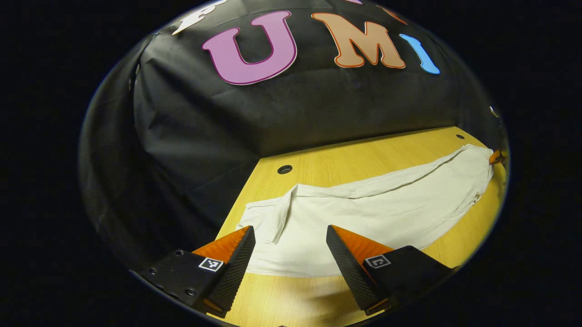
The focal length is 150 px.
Question: What's the depth of the spot at pixel [201, 156] in this frame? Use metres.
Answer: 0.514 m

Question: State how much farther from the camera the spot at pixel [185, 210] is than the spot at pixel [365, 244]. Use metres.
Answer: 0.443 m

Question: How far is the spot at pixel [255, 232] from where the picture was taken? Use metres.
Answer: 0.261 m

Question: Give the depth of the spot at pixel [183, 107] relative to the camera. Use metres.
Answer: 0.385 m

Question: Does the spot at pixel [340, 143] lie beyond 0.3 m of the camera? Write 1 for yes and 0 for no.
Answer: 1

Question: From the viewpoint of this shot, is the spot at pixel [361, 146] under 0.39 m away? Write 1 for yes and 0 for no.
Answer: 0

